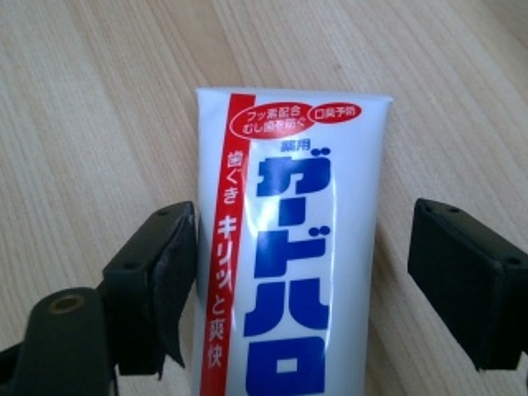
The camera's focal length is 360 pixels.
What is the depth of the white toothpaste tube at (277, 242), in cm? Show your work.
Actual size ≈ 4.6 cm
Opposite edges: (200, 241), (372, 244)
Size in the image = √((372 − 200)² + (244 − 241)²) = 172 px
Depth = focal length × actual size ÷ size in the image = 360 × 4.6 ÷ 172 = 9.6 cm
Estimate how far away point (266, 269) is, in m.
0.088
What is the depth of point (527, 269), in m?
0.063
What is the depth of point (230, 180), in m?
0.098
